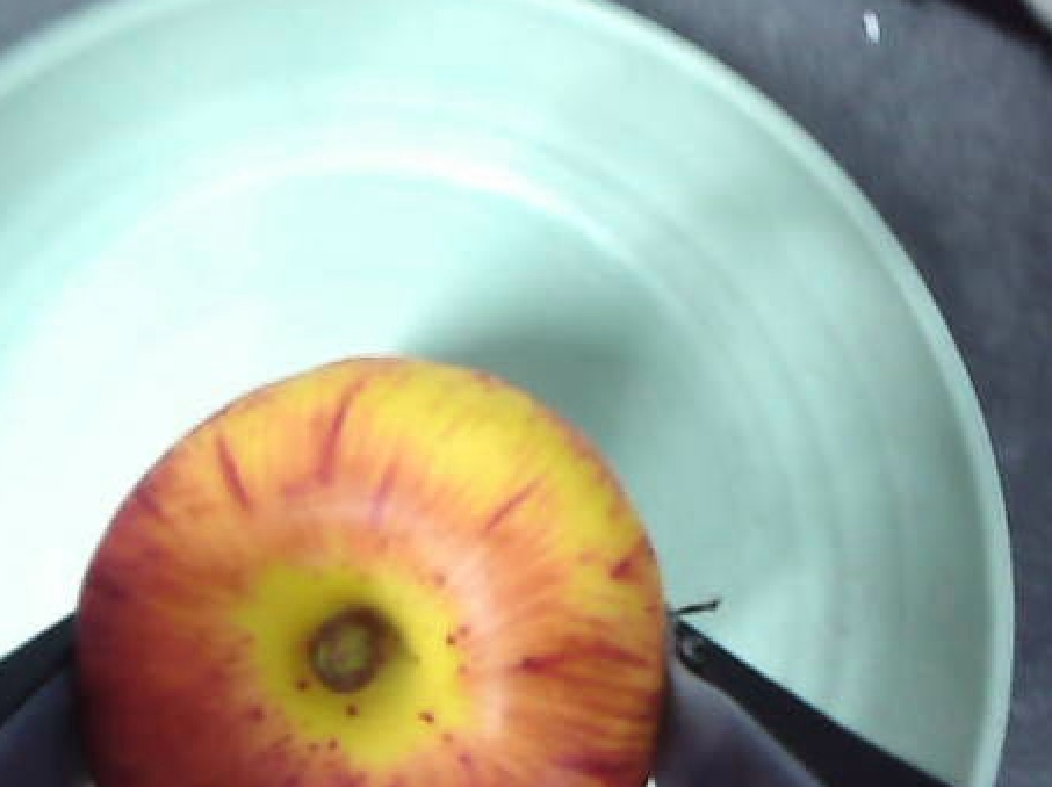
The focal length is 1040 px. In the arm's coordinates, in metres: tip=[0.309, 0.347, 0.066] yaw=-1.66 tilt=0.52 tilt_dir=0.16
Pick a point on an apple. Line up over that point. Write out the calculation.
Apple: pixel (372, 658)
Going straight down, the gripper lands at: (377, 635)
Error right in the picture ≈ 0.003 m
Error up in the picture ≈ -0.001 m
Picture right, in the arm's axes = (cos(yaw), sin(yaw)) = (cos(-1.66), sin(-1.66)) = (-0.089, -0.996)
Picture up, in the arm's axes = (-sin(yaw), cos(yaw)) = (0.996, -0.089)
Move = error right × picture right + error up × picture up = 0.003 × (-0.089, -0.996) + (-0.001) × (0.996, -0.089) = (-0.001, -0.003) m
Target = tip + move = (0.309, 0.347) + (-0.001, -0.003) = (0.308, 0.344) m
Length of the move = √((-0.001)² + (-0.003)²) = 0.003 m
Lined up before the move (within 0.02 m)? 0.003 < 0.02, so yes
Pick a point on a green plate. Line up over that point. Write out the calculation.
Green plate: pixel (314, 182)
Going straight down, the gripper lands at: (377, 635)
Error right in the picture ≈ -0.017 m
Error up in the picture ≈ 0.076 m
Picture right, in the arm's axes = (cos(yaw), sin(yaw)) = (cos(-1.66), sin(-1.66)) = (-0.089, -0.996)
Picture up, in the arm's axes = (-sin(yaw), cos(yaw)) = (0.996, -0.089)
Move = error right × picture right + error up × picture up = -0.017 × (-0.089, -0.996) + 0.076 × (0.996, -0.089) = (0.077, 0.010) m
Target = tip + move = (0.309, 0.347) + (0.077, 0.010) = (0.386, 0.357) m
Length of the move = √(0.077² + 0.010²) = 0.078 m
Lined up before the move (within 0.02 m)? 0.078 ≥ 0.02, so no
